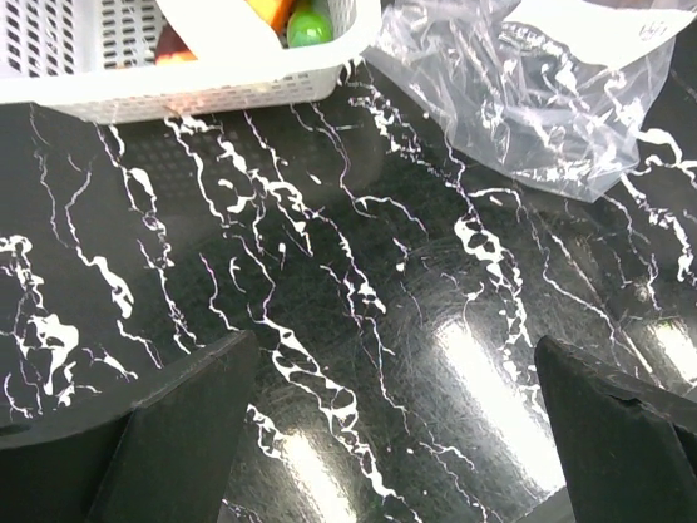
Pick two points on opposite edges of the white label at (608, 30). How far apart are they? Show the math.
Real size ≈ 12.1 cm
Endpoints: (514, 10), (662, 42)
Apparent size = √((662 - 514)² + (42 - 10)²) = 151 px
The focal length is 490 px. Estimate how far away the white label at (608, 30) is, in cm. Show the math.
Depth = focal length · real size / apparent size = 490 · 12.1 / 151 = 39.3 cm
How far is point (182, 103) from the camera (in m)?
0.351
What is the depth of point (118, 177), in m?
0.374
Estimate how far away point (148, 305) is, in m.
0.357
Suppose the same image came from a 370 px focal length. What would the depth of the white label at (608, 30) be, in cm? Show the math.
Depth = focal length · real size / apparent size = 370 · 12.1 / 151 = 29.6 cm
